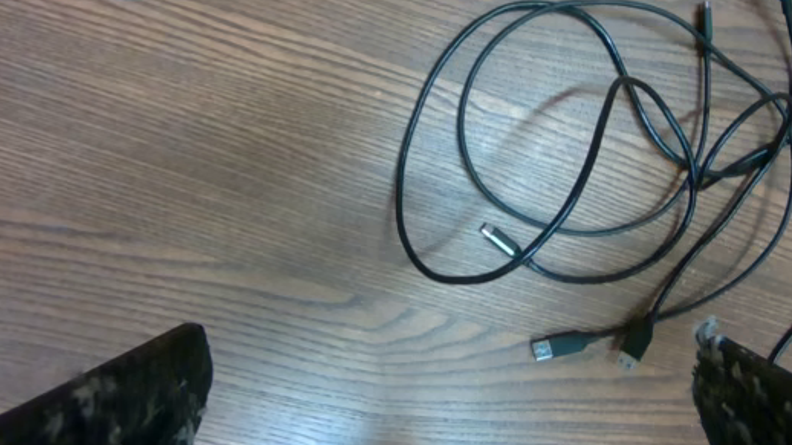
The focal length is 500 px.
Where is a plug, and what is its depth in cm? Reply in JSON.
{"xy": [636, 340], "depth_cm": 36.7}
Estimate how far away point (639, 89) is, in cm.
37.5
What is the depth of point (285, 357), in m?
0.345
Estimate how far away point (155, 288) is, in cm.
33.3
